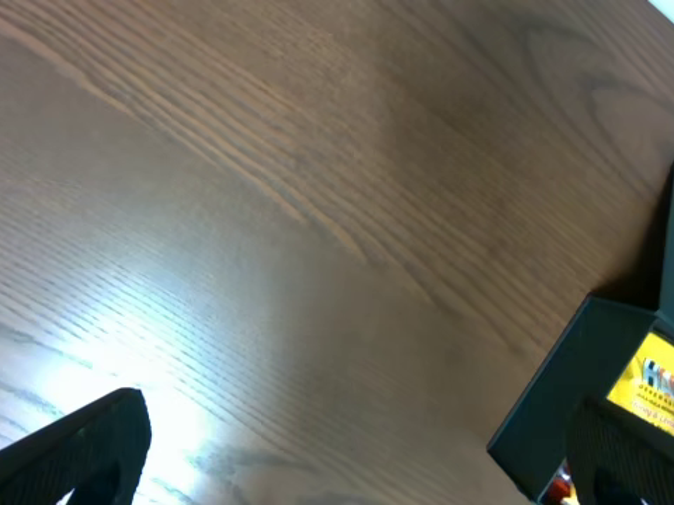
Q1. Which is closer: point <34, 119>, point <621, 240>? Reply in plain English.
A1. Between point <34, 119> and point <621, 240>, the lens is nearest to point <34, 119>.

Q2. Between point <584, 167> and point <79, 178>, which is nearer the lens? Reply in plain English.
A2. Checking point <79, 178> against point <584, 167>, the one with less depth is point <79, 178>.

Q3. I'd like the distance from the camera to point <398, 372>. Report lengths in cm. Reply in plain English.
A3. The picture puts point <398, 372> at a depth of 41.3 cm.

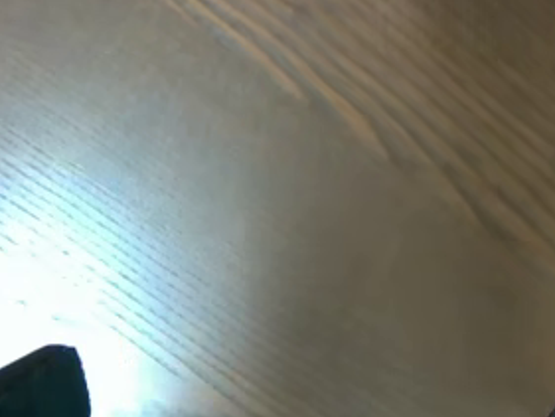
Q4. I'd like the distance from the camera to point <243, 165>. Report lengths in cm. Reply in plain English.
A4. The picture puts point <243, 165> at a depth of 38.9 cm.

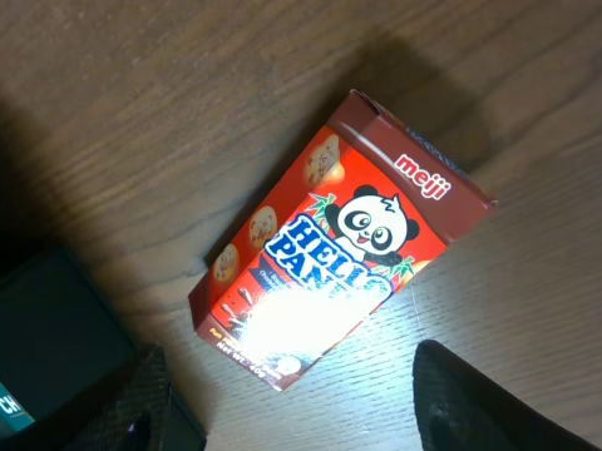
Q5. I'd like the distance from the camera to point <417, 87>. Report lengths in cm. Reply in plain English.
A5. The picture puts point <417, 87> at a depth of 18.6 cm.

